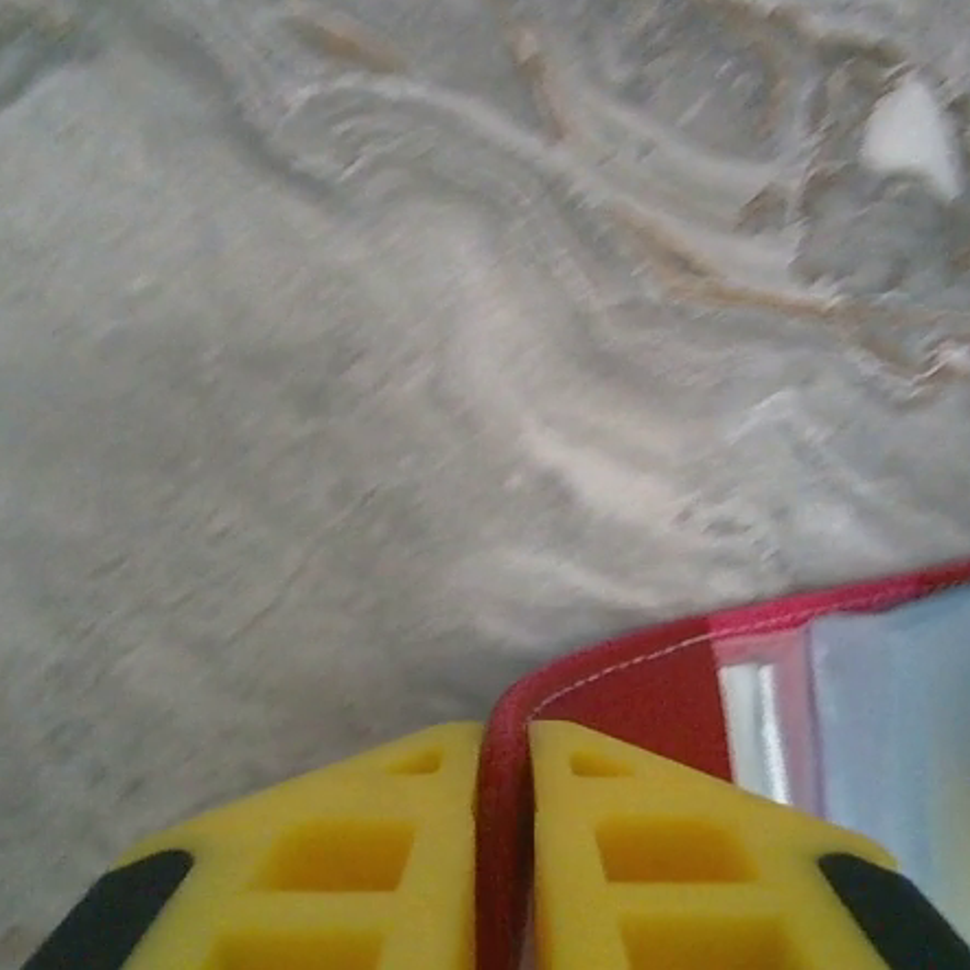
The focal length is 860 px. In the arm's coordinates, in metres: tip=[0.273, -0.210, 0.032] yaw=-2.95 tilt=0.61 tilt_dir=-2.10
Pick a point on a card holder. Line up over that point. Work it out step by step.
Card holder: at (616, 686)
Spot straight below the gripper: (442, 719)
Error right in the picture ≈ 0.024 m
Error up in the picture ≈ 0.002 m
Picture right, in the arm's axes = (cos(yaw), sin(yaw)) = (cos(-2.95), sin(-2.95)) = (-0.982, -0.190)
Picture up, in the arm's axes = (-sin(yaw), cos(yaw)) = (0.190, -0.982)
Move = error right × picture right + error up × picture up = 0.024 × (-0.982, -0.190) + 0.002 × (0.190, -0.982) = (-0.023, -0.007) m
Target = tip + move = (0.273, -0.210) + (-0.023, -0.007) = (0.250, -0.217) m
Length of the move = √((-0.023)² + (-0.007)²) = 0.024 m
Already lined up (within 0.02 m)? 0.024 ≥ 0.02, so no
